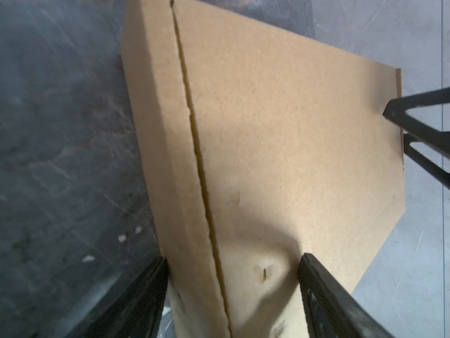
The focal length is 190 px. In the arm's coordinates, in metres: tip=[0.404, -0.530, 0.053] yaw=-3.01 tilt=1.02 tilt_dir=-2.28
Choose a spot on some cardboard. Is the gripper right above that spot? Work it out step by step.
Cardboard: at (270, 146)
Spot straight below the gripper: (232, 269)
Offset right in the picture ~ -0.005 m (measured in the arm's xy plane; from this camera angle, the point appears right of the landing spot)
Offset up in the picture ~ 0.054 m
Picture right, in the arm's axes = (cos(yaw), sin(yaw)) = (cos(-3.01), sin(-3.01)) = (-0.991, -0.131)
Picture up, in the arm's axes = (-sin(yaw), cos(yaw)) = (0.131, -0.991)
Move = offset right * picture right + offset up * picture up = -0.005 * (-0.991, -0.131) + 0.054 * (0.131, -0.991) = (0.012, -0.053) m
New position = tip + move = (0.404, -0.530) + (0.012, -0.053) = (0.416, -0.583) m
Distance to move = sqrt(0.012**2 + (-0.053)**2) = 0.054 m
Lined up (within 0.02 m)? 0.054 >= 0.02, so no
